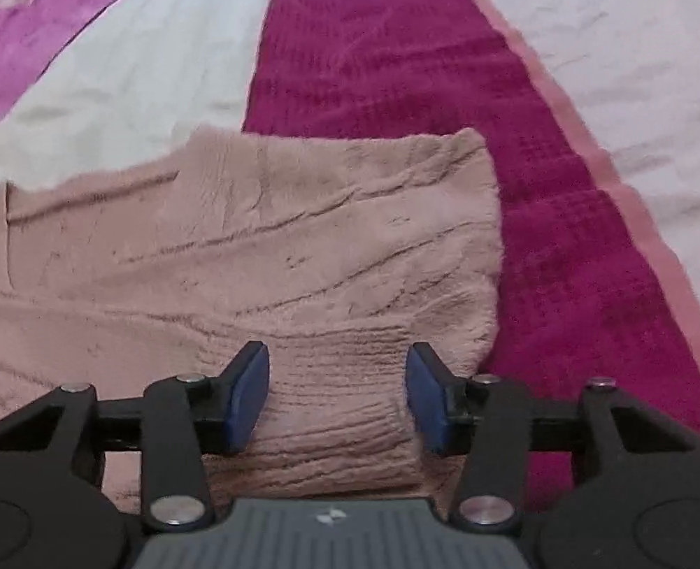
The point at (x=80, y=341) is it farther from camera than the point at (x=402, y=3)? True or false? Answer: False.
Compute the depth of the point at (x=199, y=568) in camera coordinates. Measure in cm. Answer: 5
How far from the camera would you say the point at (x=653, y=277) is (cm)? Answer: 17
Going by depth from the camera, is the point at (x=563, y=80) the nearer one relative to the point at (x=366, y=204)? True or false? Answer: False.
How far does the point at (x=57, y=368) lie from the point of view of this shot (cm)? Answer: 20
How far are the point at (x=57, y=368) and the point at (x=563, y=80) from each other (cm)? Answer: 30
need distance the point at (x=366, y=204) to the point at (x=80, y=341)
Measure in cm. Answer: 14
